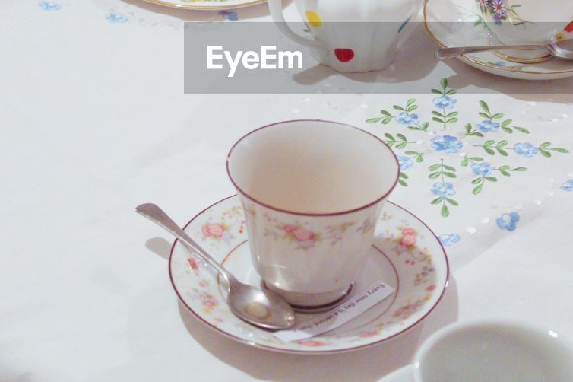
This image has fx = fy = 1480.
is the white cup near (311, 205) thinner than 40 mm across
Yes or no? -> No
I want the one farther from the camera, the floral patterned plate near (384, 263) or the silver spoon on saucer near (552, 49). Use a full sentence. -> From the camera's viewpoint, the farther of the floral patterned plate near (384, 263) and the silver spoon on saucer near (552, 49) is the silver spoon on saucer.
If you stretched a string from the white cup near (311, 205) straight to the silver spoon on saucer near (552, 49), how long would it be? Give it in mm. Use a full sentence. -> Measured in 3D, the distance from the white cup near (311, 205) to the silver spoon on saucer near (552, 49) is 239 mm.
What is the maximum extent of the floral patterned plate near (384, 263)? Give it in mm. Use a full sentence. -> The actual length of the floral patterned plate near (384, 263) is close to 150 mm.
